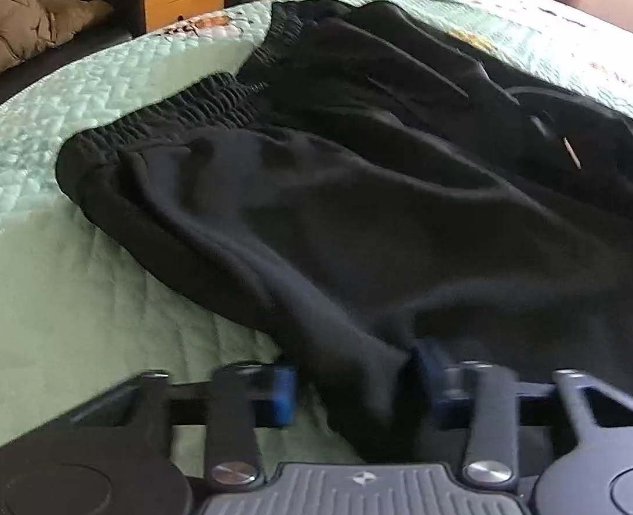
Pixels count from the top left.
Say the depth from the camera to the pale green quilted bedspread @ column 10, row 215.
Approx. 8.4 in.
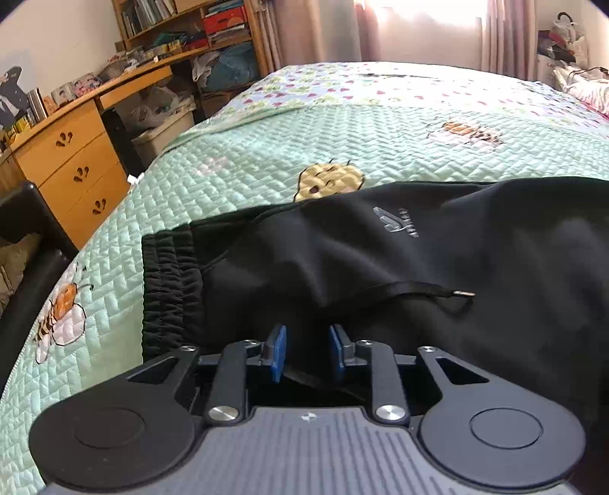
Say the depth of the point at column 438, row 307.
Approx. 6.6 in.
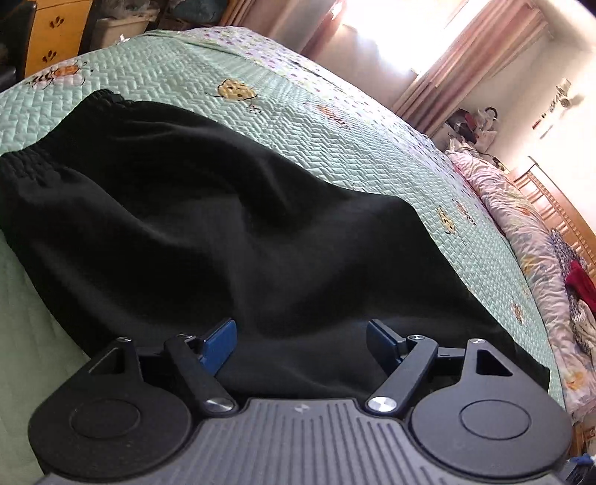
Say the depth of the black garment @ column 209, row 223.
Approx. 7.5 in.
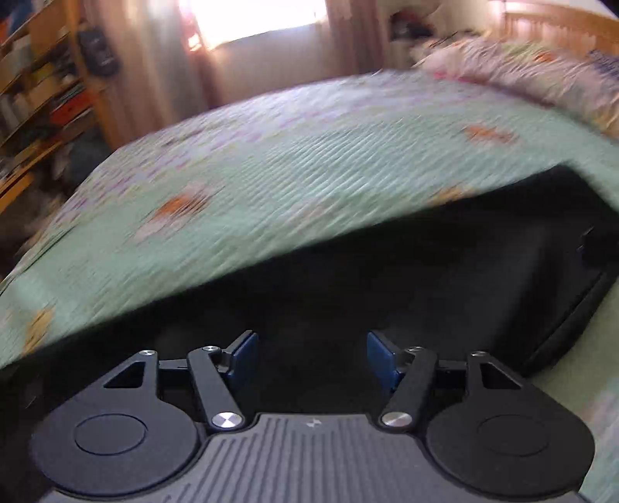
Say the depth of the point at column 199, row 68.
Approx. 60.0 in.
